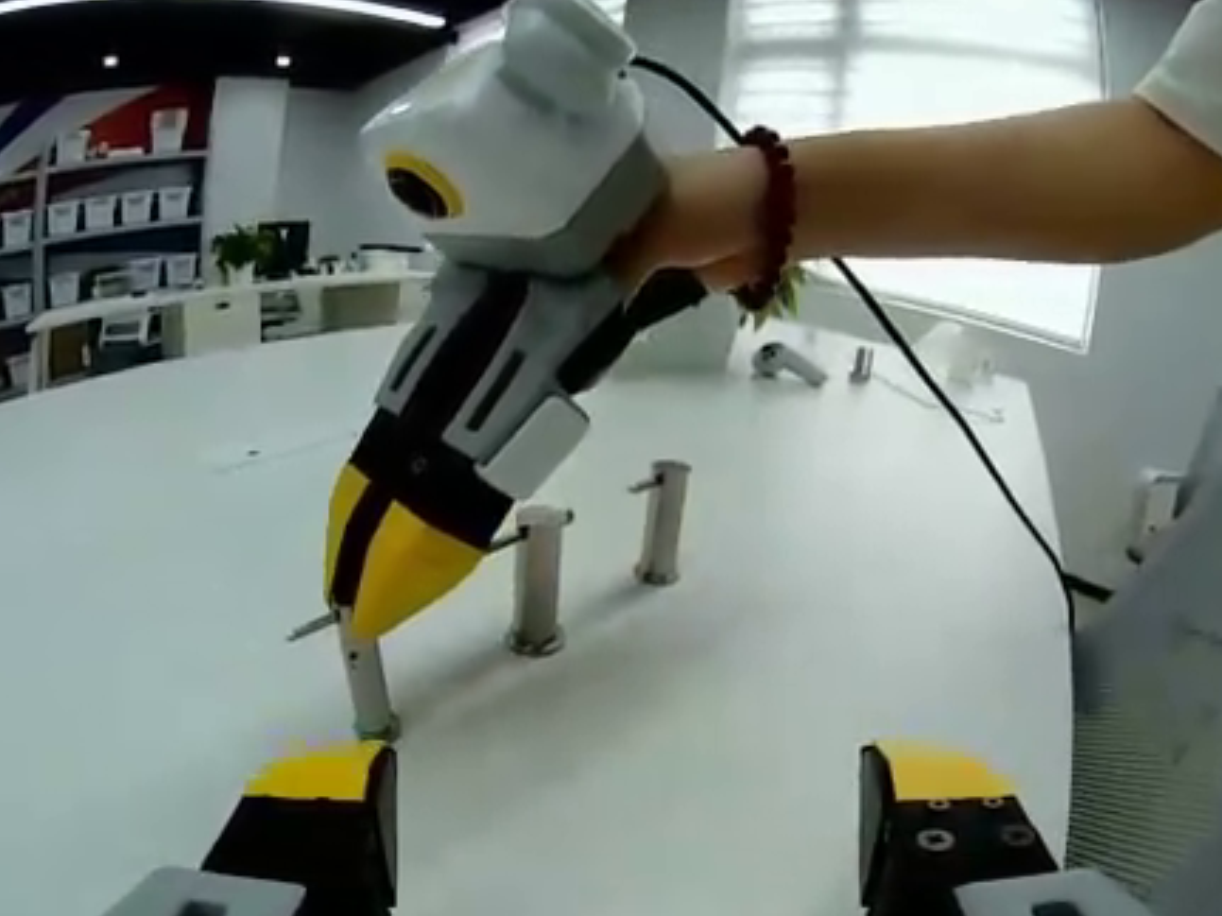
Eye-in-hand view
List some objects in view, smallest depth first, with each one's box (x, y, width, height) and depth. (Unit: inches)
metal cylinder post: [337, 618, 63, 122], 7.6 in
metal cylinder post: [508, 508, 62, 150], 10.1 in
metal cylinder post: [635, 459, 57, 128], 12.8 in
green potted plant: [213, 224, 62, 60], 102.2 in
white storage bin: [150, 108, 37, 45], 119.5 in

